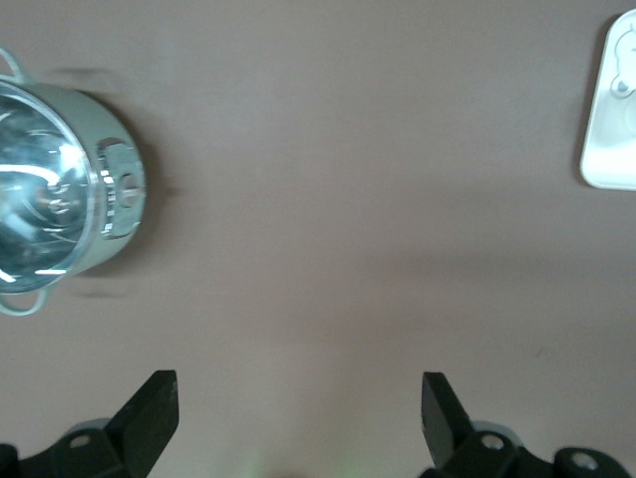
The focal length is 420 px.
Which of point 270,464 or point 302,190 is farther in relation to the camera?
point 270,464

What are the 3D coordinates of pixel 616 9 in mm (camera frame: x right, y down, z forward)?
(376, -290, 512)

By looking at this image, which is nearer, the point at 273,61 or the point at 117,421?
the point at 117,421

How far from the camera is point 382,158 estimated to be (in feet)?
1.858

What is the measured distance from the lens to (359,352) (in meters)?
0.633

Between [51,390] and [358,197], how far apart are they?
0.578 meters

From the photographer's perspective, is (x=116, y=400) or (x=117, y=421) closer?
(x=117, y=421)

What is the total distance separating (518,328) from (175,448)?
581mm

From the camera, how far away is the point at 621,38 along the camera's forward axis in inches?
20.24

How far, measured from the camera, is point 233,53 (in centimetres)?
54.4

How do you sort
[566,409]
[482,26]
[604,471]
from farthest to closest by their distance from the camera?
[566,409], [482,26], [604,471]

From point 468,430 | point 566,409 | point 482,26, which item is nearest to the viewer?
point 468,430

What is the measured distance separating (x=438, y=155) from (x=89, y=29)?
0.493m

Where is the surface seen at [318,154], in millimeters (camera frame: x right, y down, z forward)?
(1, -115, 569)

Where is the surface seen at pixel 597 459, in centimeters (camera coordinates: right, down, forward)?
(6.4, 5.0, 9.3)

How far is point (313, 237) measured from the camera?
596 millimetres

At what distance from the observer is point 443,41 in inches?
20.85

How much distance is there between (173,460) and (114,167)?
0.496m

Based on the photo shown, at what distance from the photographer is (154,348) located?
0.647 m

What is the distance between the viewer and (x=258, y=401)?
659 mm

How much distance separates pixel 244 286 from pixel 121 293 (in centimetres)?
18.8

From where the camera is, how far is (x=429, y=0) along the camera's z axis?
0.520 metres

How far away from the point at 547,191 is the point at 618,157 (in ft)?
0.323
